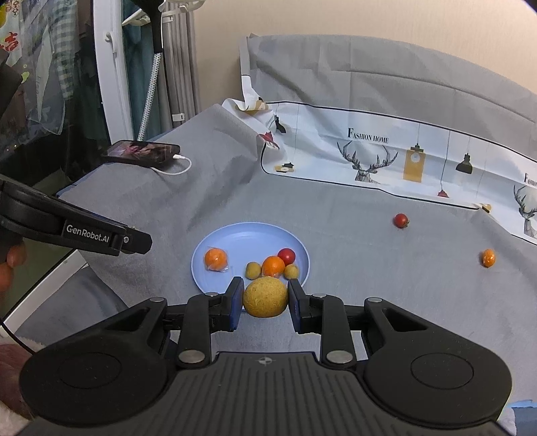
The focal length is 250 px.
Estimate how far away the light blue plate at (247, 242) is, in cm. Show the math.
True size ~ 19.7 cm
Opposite edges: (191, 261), (306, 250)
Size in the image = sqrt((306 - 191)**2 + (261 - 250)**2) = 116 px
Depth = focal length * true size / size in the image = 250 * 19.7 / 116 = 42.5 cm
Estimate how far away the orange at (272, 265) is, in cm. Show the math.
True size ~ 3.5 cm
Opposite edges: (262, 264), (284, 267)
Size in the image = sqrt((284 - 262)**2 + (267 - 264)**2) = 22 px
Depth = focal length * true size / size in the image = 250 * 3.5 / 22 = 39.8 cm
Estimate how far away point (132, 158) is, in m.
0.397
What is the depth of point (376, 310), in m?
0.082
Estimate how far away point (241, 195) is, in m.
0.596
